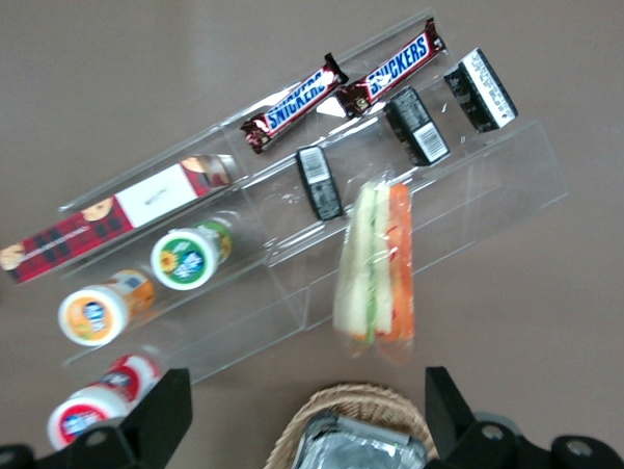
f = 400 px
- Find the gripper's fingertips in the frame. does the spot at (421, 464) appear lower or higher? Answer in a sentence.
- The spot at (421, 464) is lower in the frame.
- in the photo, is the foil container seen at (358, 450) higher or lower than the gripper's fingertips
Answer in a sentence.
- The foil container seen at (358, 450) is lower in the photo.
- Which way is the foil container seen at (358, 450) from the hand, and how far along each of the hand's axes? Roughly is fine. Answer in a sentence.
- The displacement from the fingertips to the foil container seen at (358, 450) in the end-effector frame is 4 cm to the right, 26 cm down and 31 cm forward.
